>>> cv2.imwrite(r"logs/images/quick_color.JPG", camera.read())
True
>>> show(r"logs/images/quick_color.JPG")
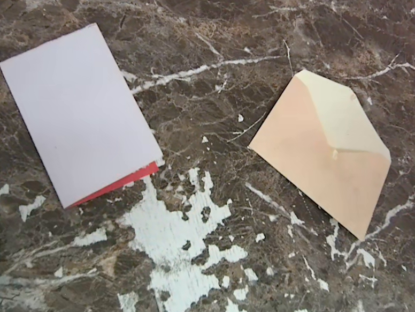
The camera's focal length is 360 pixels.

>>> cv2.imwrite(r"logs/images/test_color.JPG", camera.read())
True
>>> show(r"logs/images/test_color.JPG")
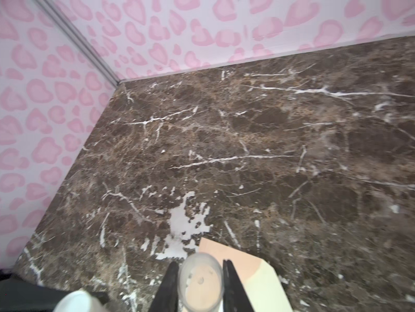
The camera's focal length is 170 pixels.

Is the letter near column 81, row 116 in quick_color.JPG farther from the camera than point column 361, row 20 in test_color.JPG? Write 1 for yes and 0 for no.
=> 0
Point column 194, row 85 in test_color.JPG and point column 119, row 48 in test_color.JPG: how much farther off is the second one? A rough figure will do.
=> 84mm
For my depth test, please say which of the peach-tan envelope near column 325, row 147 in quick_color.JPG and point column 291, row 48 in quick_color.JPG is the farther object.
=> Point column 291, row 48 in quick_color.JPG
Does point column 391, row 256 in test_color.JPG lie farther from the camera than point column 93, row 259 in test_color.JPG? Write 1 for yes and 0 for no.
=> 0
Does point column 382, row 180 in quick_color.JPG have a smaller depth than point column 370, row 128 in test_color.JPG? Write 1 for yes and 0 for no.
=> 0
